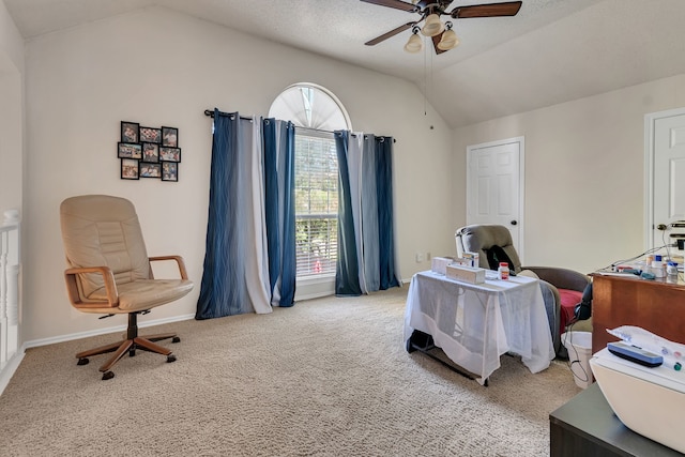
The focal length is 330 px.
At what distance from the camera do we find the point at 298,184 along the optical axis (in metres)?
3.90

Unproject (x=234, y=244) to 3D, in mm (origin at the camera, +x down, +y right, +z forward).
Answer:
(161, -1079, 3305)

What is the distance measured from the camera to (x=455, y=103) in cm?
479

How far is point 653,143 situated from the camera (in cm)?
334

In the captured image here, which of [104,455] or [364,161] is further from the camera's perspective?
[364,161]

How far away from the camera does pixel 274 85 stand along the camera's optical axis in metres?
3.63

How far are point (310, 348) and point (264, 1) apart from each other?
2947 millimetres

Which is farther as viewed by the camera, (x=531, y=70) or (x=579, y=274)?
(x=531, y=70)

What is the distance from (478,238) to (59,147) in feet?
11.4

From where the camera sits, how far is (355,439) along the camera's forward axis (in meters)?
1.51

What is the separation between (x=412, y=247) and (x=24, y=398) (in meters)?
4.13

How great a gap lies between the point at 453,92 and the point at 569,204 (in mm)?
2122

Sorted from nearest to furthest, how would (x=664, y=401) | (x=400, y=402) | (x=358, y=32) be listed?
(x=664, y=401) → (x=400, y=402) → (x=358, y=32)

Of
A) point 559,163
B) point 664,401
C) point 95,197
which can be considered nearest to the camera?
point 664,401

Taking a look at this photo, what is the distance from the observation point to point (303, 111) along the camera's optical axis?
397 centimetres

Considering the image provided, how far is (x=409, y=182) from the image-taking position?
4.76m

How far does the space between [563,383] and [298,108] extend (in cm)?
359

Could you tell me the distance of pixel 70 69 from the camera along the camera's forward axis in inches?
105

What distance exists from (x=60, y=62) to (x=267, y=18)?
175cm

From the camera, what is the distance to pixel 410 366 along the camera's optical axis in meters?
2.21

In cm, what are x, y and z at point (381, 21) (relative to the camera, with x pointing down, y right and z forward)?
(-198, 38, 316)

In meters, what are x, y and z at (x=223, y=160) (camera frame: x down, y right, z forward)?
(-0.67, -1.17, 3.24)

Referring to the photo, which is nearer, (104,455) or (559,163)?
(104,455)
